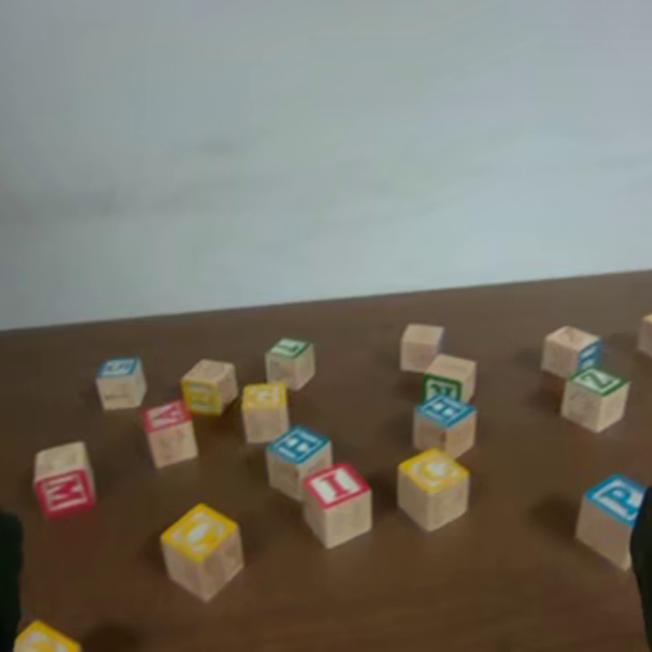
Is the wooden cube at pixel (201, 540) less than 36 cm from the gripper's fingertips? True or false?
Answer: True.
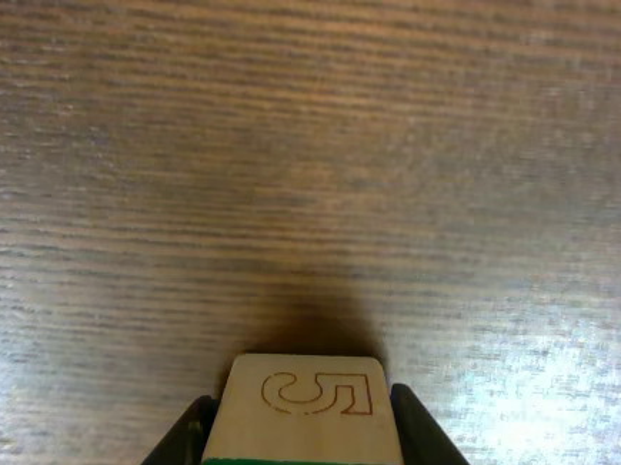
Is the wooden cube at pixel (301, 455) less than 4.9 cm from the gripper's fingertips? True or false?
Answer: True.
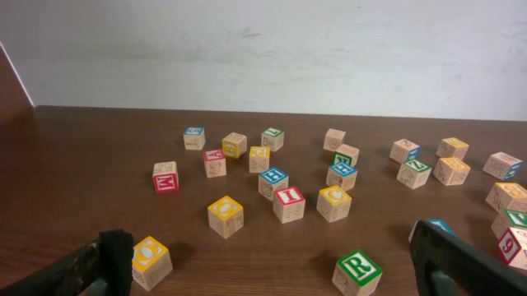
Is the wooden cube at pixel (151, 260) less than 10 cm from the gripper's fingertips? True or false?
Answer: False.
